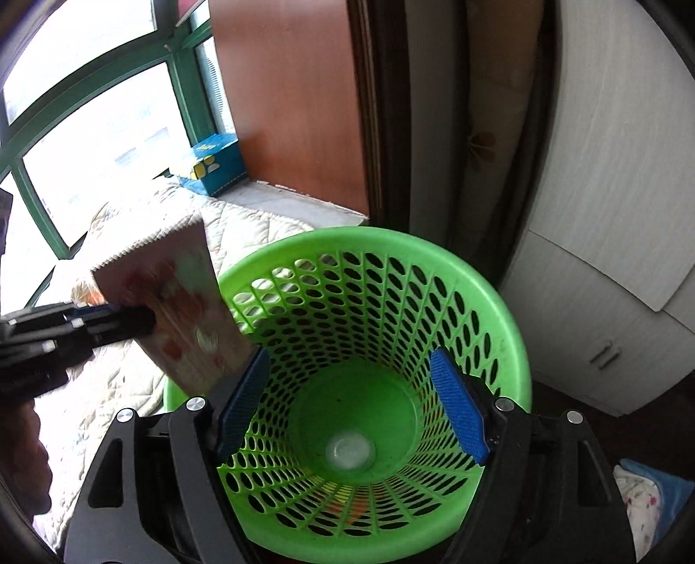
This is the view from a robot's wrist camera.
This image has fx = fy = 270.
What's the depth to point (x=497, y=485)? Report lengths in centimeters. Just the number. 4.1
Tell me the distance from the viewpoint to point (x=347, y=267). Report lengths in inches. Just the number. 10.9
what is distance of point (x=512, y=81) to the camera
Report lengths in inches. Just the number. 12.3
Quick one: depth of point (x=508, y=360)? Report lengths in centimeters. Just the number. 15.8
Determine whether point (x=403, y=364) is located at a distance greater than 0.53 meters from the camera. no
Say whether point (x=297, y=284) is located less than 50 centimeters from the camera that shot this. yes
